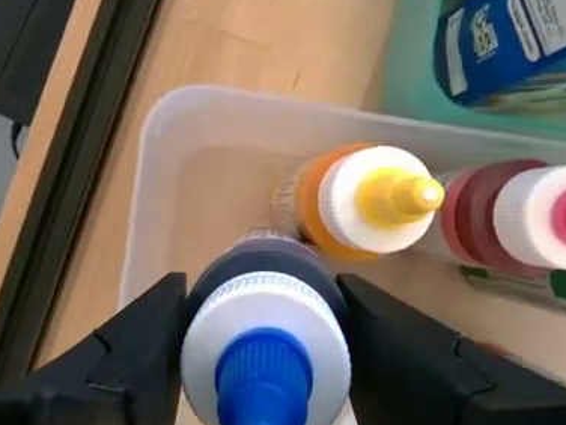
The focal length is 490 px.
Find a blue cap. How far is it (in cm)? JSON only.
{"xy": [264, 369], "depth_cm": 7.1}
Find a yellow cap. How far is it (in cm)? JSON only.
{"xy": [398, 195], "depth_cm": 10.7}
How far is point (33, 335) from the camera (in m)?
0.202
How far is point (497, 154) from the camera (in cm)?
16.0
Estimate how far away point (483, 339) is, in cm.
21.7
